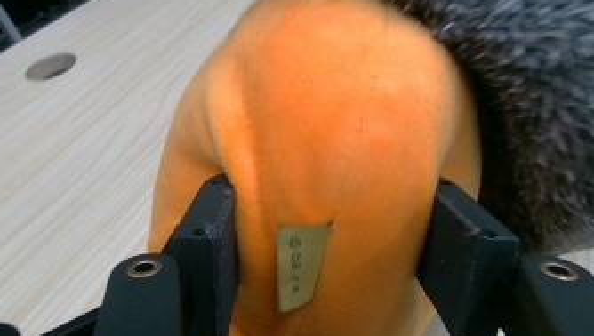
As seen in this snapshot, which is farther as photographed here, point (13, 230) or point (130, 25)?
point (130, 25)

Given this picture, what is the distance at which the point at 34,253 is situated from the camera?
0.747 feet

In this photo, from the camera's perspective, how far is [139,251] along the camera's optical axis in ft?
0.723

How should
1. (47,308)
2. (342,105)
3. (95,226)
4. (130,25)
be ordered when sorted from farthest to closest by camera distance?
(130,25), (95,226), (47,308), (342,105)

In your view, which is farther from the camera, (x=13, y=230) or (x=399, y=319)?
(x=13, y=230)

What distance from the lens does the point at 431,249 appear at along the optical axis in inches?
3.29

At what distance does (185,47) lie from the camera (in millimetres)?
380

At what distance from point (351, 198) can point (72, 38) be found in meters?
0.452

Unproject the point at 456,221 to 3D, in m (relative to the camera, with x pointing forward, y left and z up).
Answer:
(0.073, -0.030, -0.010)

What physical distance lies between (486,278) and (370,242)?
0.92 inches

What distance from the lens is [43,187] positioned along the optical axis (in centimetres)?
26.5

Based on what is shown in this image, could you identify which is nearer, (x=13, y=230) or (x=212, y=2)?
(x=13, y=230)

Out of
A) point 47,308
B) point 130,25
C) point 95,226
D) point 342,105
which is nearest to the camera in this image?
point 342,105

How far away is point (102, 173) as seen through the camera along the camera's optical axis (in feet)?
0.882

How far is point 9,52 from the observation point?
0.414m

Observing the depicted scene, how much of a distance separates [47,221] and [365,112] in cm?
24.1

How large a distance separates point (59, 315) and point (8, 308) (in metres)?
0.033

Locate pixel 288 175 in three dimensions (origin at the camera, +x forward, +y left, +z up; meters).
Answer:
(0.082, 0.002, -0.002)

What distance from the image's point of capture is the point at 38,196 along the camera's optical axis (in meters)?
0.259

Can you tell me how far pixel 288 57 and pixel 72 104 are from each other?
1.039 ft

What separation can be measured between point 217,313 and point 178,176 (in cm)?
4.4

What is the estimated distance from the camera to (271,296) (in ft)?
0.280

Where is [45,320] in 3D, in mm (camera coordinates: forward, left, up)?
(197, 132, -80)
